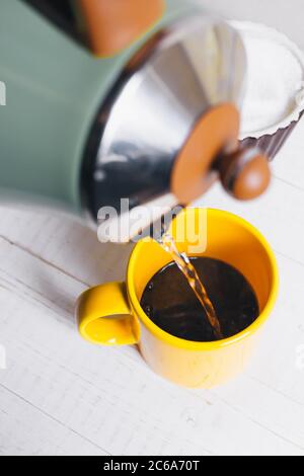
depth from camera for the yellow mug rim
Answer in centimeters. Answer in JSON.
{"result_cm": 54.2}

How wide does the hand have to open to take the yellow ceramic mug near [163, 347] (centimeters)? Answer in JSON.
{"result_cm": 9.6}

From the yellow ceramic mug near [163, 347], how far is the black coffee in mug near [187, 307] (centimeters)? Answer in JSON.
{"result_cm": 6.0}

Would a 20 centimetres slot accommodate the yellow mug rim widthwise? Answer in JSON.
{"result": true}

